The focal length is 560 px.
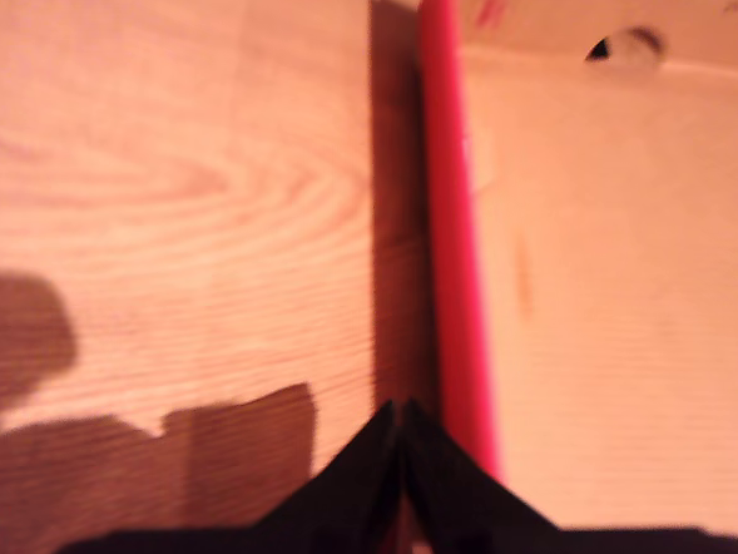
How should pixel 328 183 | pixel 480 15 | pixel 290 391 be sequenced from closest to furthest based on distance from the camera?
pixel 290 391 < pixel 328 183 < pixel 480 15

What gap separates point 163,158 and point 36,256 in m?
0.049

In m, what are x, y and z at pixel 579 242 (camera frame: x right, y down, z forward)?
(0.091, -0.015, 0.243)

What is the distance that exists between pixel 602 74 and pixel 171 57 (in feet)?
0.676

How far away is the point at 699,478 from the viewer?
208 millimetres

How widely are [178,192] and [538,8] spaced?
0.602 feet

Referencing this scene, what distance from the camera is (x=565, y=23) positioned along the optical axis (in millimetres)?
267

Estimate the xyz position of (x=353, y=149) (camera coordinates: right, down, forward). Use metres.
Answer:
(-0.006, -0.052, 0.232)

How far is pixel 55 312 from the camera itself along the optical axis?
0.148 m

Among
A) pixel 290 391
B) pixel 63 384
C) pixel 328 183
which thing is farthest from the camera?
pixel 328 183

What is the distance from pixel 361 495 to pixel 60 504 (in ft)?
0.285

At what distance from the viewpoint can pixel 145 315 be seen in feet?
0.526

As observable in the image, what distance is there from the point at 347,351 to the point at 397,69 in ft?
0.467

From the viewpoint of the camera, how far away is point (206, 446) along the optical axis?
15.8 cm

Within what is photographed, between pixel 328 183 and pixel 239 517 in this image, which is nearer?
pixel 239 517

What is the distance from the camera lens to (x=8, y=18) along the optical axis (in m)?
0.167

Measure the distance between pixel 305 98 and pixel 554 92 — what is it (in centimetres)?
12.7

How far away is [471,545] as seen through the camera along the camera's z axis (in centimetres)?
6.4

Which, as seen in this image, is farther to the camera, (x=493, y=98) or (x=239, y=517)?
(x=493, y=98)

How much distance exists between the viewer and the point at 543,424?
0.207m

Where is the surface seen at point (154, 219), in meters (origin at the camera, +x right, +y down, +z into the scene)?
(-0.063, -0.017, 0.172)

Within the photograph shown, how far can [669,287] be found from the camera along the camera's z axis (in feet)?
0.792

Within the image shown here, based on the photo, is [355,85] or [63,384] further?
[355,85]
